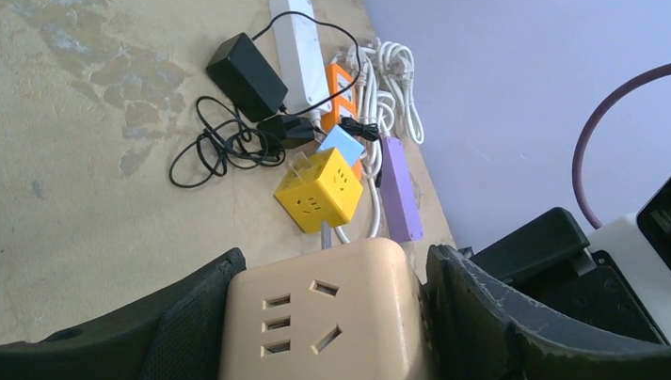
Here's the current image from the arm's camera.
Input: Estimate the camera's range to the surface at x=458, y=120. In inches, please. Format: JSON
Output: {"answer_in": 30.9}
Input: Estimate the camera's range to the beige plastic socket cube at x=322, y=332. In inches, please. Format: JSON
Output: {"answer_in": 3.9}
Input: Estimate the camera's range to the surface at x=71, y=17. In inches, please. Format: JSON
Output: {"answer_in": 11.6}
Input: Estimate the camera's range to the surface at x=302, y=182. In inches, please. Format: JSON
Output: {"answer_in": 15.6}
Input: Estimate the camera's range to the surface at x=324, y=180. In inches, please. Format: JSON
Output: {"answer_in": 15.3}
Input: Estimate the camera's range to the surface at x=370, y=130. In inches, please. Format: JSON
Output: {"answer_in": 20.1}
